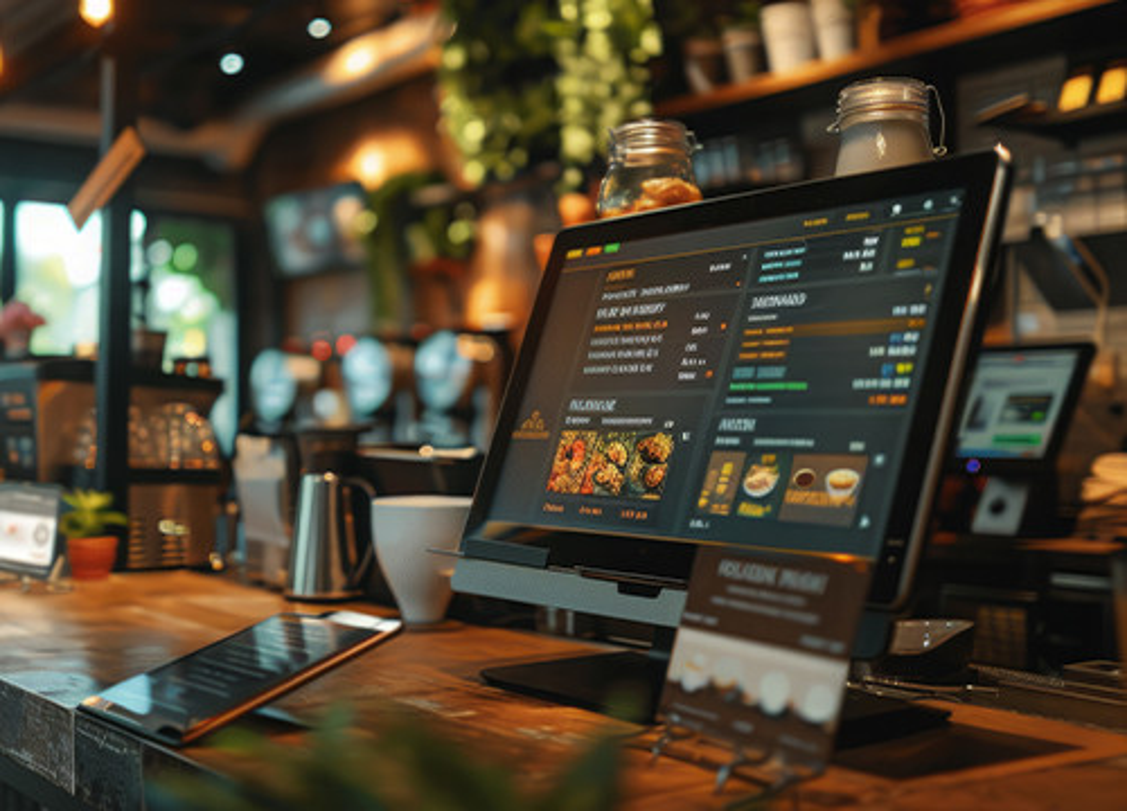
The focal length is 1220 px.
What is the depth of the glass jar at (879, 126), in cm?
113.6
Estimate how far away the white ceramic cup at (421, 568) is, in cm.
150.5
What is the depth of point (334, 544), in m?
1.734
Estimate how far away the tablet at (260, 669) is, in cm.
103.2
